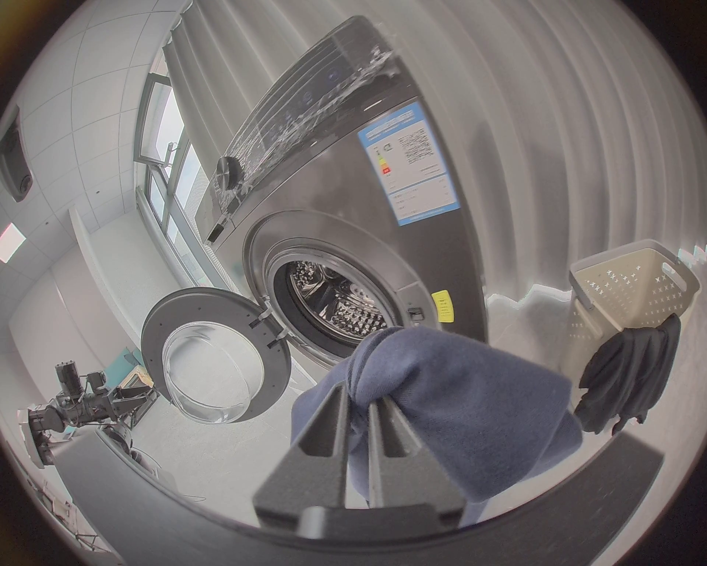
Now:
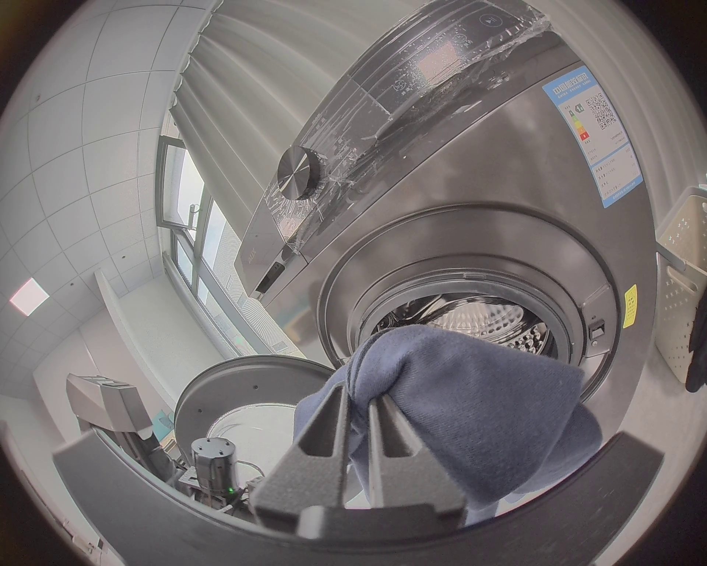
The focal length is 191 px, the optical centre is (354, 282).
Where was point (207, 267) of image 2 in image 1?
[179, 205]
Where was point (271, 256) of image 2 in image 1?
[215, 219]
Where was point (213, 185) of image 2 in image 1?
[191, 129]
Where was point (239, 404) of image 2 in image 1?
[187, 321]
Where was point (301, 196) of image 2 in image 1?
[227, 188]
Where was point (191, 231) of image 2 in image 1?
[167, 168]
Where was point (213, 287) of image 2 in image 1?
[183, 226]
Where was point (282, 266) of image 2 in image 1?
[222, 227]
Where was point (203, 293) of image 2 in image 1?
[172, 231]
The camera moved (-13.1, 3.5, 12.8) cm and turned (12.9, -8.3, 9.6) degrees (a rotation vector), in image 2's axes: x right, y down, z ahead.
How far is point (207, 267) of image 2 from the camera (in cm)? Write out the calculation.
Match in image 1: (179, 205)
Lens distortion: too large to triangulate
Estimated depth ~ 228.4 cm
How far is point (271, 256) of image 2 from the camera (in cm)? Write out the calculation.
Match in image 1: (215, 219)
Lens distortion: too large to triangulate
Estimated depth ~ 27.1 cm
